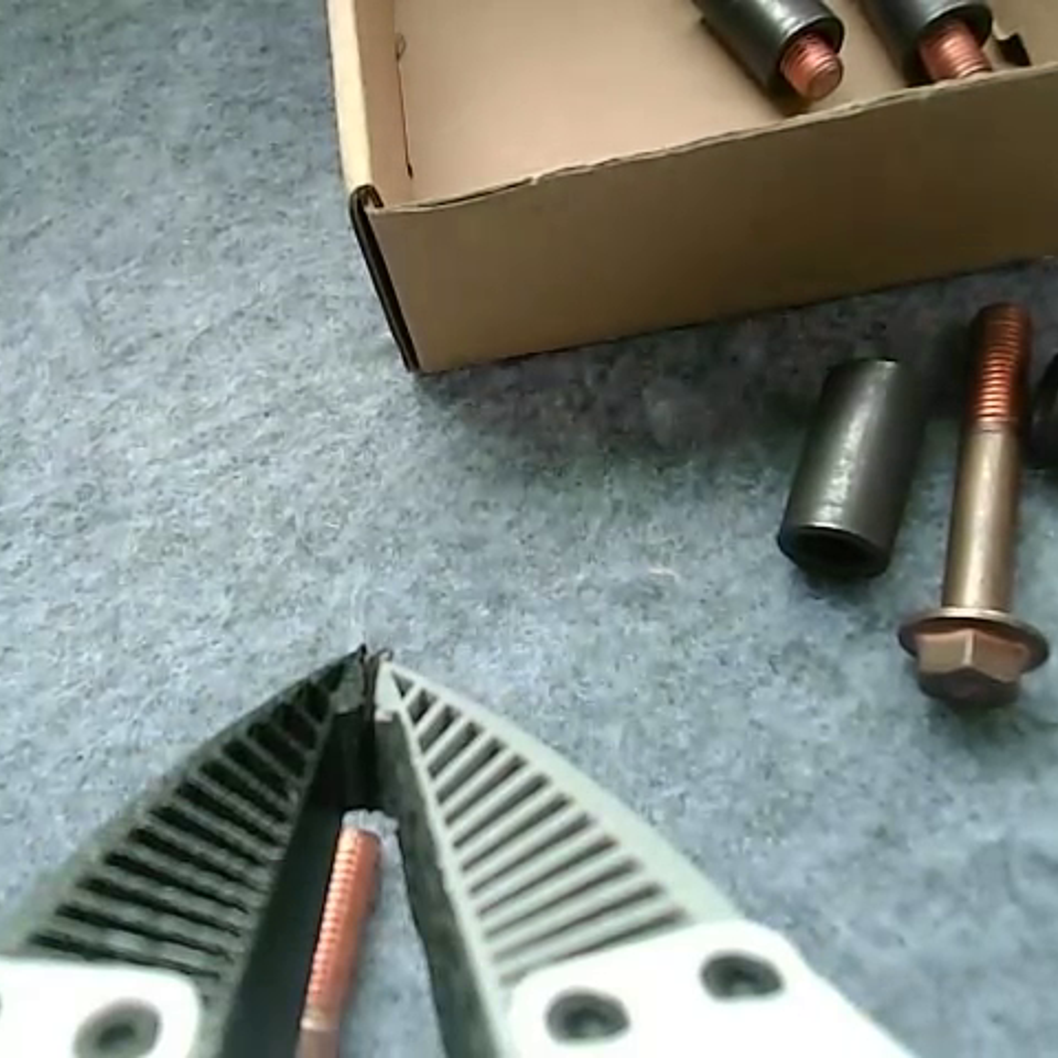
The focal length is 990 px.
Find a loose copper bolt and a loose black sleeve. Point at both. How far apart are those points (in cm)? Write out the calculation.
Loose copper bolt: pixel (979, 508), depth ≈ 16.3 cm
Loose black sleeve: pixel (851, 468), depth ≈ 16.3 cm
Difference in the image plane ≈ 2.2 cm
Depth difference = 16.3 − 16.3 = 0.0 cm
Straight-line distance = √(difference in the image plane² + depth difference²) = √(2.2² + 0.0²) = 2.2 cm
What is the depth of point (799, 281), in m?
0.188
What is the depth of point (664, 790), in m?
0.163
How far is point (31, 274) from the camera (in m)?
0.240
